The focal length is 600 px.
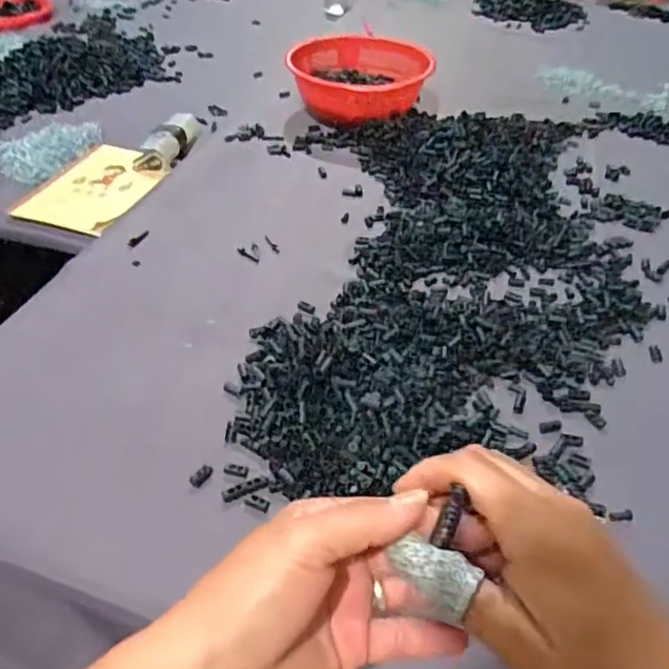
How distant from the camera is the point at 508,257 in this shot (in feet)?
2.371

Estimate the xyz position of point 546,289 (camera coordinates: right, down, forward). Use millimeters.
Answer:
(243, -51, 688)

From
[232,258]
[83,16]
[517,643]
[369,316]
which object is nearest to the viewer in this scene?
[517,643]

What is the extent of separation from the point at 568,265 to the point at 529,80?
0.933m

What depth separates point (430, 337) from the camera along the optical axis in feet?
1.959

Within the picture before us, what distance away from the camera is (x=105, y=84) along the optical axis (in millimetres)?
1145

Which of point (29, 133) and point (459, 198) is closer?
point (459, 198)

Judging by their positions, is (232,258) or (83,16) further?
(83,16)

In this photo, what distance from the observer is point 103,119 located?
3.563 ft

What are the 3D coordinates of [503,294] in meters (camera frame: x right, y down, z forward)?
(0.189, -0.045, 0.672)

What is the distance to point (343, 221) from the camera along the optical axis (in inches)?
30.72

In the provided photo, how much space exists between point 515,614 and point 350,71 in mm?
1021

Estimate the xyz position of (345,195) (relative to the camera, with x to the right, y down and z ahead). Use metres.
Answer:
(0.015, -0.192, 0.825)

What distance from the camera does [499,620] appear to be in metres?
0.237

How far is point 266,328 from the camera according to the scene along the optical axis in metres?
0.600

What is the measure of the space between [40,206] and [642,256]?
2.602 ft

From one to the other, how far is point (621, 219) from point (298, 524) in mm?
732

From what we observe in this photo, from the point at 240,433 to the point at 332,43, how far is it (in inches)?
31.89

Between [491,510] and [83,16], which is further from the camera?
[83,16]

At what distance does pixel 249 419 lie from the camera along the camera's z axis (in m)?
0.514

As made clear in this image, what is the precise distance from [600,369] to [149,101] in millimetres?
951

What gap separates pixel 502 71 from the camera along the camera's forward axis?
1.546m

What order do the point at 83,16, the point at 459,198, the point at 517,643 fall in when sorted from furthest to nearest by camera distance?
the point at 83,16, the point at 459,198, the point at 517,643
